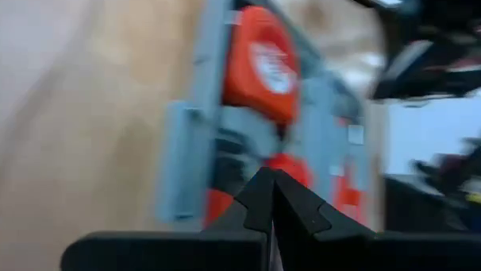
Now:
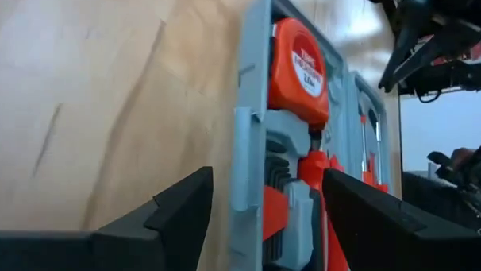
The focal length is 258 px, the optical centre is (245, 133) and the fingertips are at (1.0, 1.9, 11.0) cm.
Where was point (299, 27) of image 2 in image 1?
[268, 17]
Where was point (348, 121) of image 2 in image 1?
[323, 123]
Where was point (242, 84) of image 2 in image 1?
[194, 76]
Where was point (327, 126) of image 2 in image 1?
[297, 127]
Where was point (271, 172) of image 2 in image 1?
[220, 176]
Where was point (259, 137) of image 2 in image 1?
[198, 135]
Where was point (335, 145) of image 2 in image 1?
[307, 148]
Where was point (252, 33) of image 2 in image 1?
[209, 19]
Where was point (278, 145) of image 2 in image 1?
[235, 145]
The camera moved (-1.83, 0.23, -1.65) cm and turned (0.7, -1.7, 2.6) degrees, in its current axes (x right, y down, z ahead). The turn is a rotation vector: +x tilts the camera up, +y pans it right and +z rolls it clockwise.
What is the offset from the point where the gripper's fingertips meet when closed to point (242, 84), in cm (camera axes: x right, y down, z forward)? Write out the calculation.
Same point in image 1: (194, 76)
Lens distortion: small
Corrected for the turn = (194, 76) rotated by (-0.7, 1.7, -2.6) degrees = (200, 82)
Shift in x = 200 − 242 = -42 px
Pixels from centre = 200 − 245 = -45 px
Depth = (focal length × move right − pixels from centre × move ahead) / shift = (258 × (-1.83) − (-45) × (-1.65)) / (-42) = (-472.14 − 74.25) / (-42) = -546.39 / (-42) = 13.0 cm
Right of the camera = (x − centre x) × depth / focal length = (242 − 245) × 13.0 / 258 = -0.2 cm
Down from the camera = (y − centre y) × depth / focal length = (84 − 133) × 13.0 / 258 = -2.5 cm
From the fingertips = (right, down, depth) − fingertips = (-0.2, -2.5, 13.0) − (1.0, 1.9, 11.0) = (-1.2, -4.4, 2.0) cm
Between the fingers? no
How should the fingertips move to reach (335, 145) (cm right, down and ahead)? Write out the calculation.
Same point in image 1: (307, 148)
Lens distortion: small
Corrected for the turn = (307, 148) rotated by (-0.7, 1.7, -2.6) degrees = (316, 148)
Shift in x = 316 − 335 = -19 px
Pixels from centre = 316 − 245 = 71 px
Depth = (focal length × move right − pixels from centre × move ahead) / shift = (258 × (-1.83) − 71 × (-1.65)) / (-19) = (-472.14 − (-117.15)) / (-19) = -354.99 / (-19) = 18.7 cm
Right of the camera = (x − centre x) × depth / focal length = (335 − 245) × 18.7 / 258 = 6.5 cm
Down from the camera = (y − centre y) × depth / focal length = (145 − 133) × 18.7 / 258 = 0.9 cm
From the fingertips = (right, down, depth) − fingertips = (6.5, 0.9, 18.7) − (1.0, 1.9, 11.0) = (5.5, -1.0, 7.7) cm
Between the fingers? no
